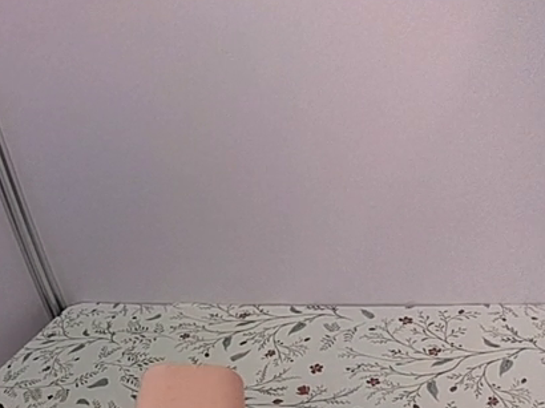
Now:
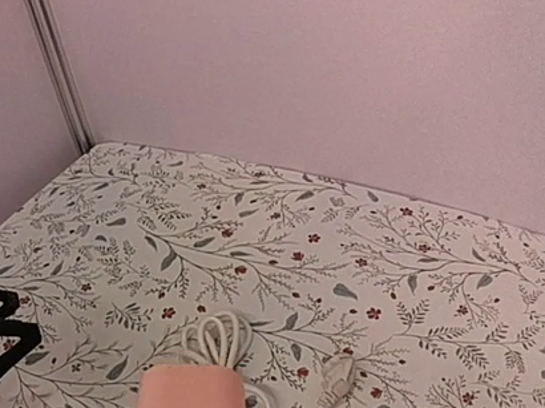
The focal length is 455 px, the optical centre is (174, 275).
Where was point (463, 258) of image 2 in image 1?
[476, 350]
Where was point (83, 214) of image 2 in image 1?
[60, 378]
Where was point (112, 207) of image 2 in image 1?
[91, 369]
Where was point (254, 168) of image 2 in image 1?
[237, 309]
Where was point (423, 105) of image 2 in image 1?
[403, 205]
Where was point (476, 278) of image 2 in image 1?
[496, 365]
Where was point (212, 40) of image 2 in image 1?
[178, 179]
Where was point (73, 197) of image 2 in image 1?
[48, 361]
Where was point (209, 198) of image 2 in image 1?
[195, 347]
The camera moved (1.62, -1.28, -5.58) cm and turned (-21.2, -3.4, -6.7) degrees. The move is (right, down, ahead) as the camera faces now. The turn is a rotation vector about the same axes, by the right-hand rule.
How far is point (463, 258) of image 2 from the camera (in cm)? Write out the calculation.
Same point in image 1: (476, 350)
Lens distortion: too large to triangulate
Depth by eye ≈ 49.0 cm
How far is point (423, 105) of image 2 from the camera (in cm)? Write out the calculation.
Same point in image 1: (403, 205)
Lens distortion: too large to triangulate
Depth by eye ≈ 49.1 cm
